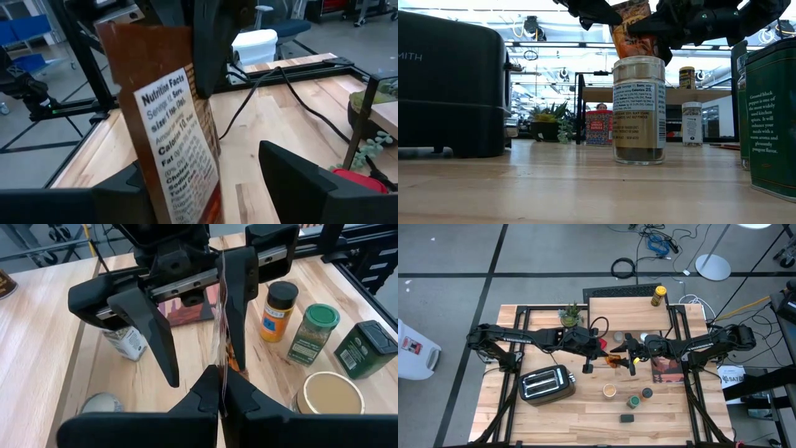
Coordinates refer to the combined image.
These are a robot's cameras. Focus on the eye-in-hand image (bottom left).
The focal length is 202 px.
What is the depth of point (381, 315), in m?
0.391
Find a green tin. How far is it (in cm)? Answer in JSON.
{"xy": [360, 349], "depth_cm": 29.4}
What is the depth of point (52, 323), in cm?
27.2
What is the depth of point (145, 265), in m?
0.162
